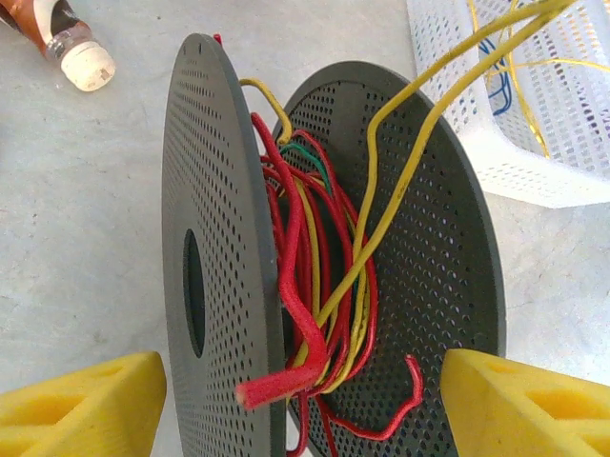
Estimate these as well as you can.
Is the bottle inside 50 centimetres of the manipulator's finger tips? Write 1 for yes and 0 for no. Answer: 1
